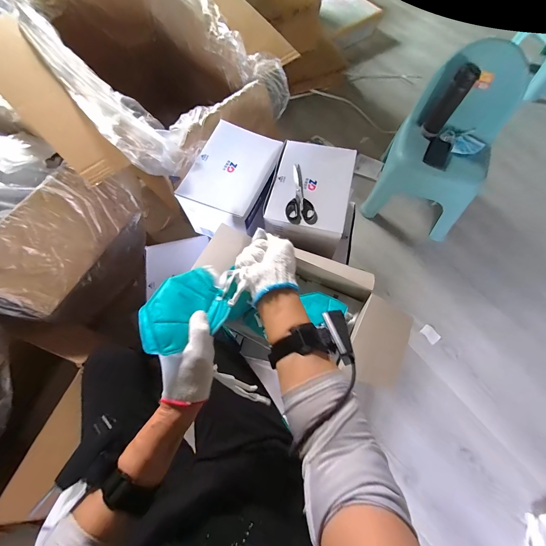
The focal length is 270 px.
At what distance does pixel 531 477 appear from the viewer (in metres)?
0.89

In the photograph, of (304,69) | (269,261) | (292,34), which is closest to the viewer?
(269,261)

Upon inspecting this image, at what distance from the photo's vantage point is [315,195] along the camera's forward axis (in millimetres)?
678

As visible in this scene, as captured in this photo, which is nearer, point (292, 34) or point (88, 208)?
point (88, 208)

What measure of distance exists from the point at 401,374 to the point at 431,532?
1.598 feet

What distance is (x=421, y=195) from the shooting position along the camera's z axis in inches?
43.79

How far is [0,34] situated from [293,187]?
34.11 inches

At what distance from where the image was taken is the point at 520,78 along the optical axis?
3.016 feet

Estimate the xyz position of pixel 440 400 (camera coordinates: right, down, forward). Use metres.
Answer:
(0.627, 0.476, 1.008)

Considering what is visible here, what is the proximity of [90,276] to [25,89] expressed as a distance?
0.50m

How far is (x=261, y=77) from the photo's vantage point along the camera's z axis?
0.85m

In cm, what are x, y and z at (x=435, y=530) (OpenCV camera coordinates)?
(52.4, 82.9, 87.0)

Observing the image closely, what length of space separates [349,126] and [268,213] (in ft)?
4.31

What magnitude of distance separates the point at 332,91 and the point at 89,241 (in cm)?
167.9

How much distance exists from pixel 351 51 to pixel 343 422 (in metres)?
2.34

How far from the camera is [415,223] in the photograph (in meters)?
1.17

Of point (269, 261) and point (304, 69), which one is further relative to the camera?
point (304, 69)

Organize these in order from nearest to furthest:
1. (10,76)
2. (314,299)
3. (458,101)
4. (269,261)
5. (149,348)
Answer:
1. (149,348)
2. (269,261)
3. (314,299)
4. (10,76)
5. (458,101)

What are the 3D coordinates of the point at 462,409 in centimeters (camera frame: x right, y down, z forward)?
(67.8, 48.7, 96.4)

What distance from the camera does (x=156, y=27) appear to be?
100.2cm

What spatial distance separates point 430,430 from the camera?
3.244 ft

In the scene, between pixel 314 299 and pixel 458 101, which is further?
pixel 458 101

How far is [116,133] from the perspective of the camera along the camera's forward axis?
2.136 ft
